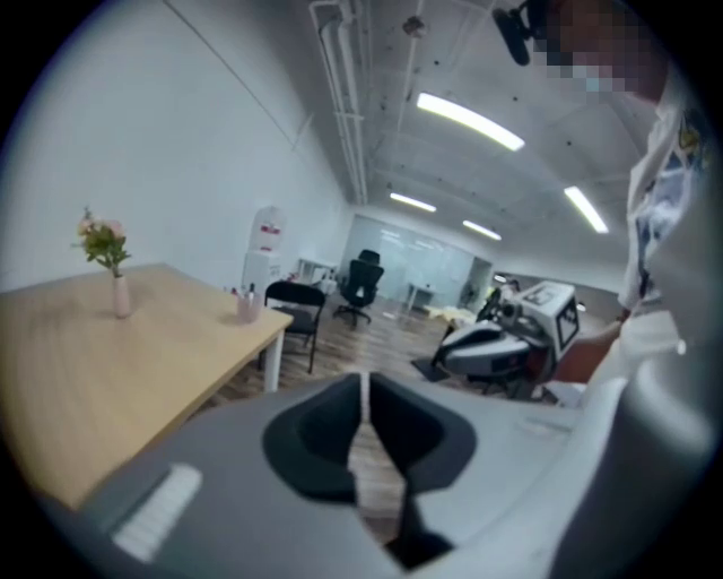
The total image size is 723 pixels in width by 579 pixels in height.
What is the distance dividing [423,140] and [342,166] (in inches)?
73.94

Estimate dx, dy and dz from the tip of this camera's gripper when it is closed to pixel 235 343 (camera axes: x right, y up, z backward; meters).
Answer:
(-0.377, -0.100, -0.307)

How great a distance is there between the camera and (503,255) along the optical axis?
4.781 m

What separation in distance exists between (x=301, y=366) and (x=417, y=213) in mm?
5289

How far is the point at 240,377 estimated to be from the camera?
1.056 metres

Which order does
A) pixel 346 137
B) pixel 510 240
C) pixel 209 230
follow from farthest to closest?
1. pixel 510 240
2. pixel 346 137
3. pixel 209 230

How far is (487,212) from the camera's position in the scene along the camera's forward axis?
3.989 m

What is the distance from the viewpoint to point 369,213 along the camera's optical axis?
5103mm

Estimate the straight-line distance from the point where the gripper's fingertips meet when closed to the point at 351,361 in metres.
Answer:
1.781

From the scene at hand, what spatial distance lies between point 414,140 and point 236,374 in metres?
4.530

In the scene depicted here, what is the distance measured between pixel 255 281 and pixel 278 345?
122.4 cm

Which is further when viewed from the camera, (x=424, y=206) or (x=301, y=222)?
(x=424, y=206)

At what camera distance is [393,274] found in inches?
211.59

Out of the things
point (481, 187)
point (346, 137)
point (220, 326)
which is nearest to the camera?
point (220, 326)

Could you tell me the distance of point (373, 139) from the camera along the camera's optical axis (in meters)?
2.888

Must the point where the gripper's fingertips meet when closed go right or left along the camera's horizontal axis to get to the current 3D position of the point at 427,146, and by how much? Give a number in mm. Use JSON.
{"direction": "right", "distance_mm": 1339}

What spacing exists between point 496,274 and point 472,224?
236.7cm

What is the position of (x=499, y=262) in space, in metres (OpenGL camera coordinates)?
(4.761, 0.964, -4.924)

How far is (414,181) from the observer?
13.171 ft

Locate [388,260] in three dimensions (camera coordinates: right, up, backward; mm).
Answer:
(815, 957, -5321)

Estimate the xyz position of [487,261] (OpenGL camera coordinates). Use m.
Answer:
(4.349, 1.008, -5.107)

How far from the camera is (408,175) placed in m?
3.978

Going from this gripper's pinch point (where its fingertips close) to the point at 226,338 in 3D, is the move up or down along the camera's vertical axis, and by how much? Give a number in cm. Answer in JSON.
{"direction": "down", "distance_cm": 8.9}

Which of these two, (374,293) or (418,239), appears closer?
(374,293)

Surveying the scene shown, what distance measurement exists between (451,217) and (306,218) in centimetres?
458.2

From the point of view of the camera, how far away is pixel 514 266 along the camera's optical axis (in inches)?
166.32

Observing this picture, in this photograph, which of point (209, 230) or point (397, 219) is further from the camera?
point (397, 219)
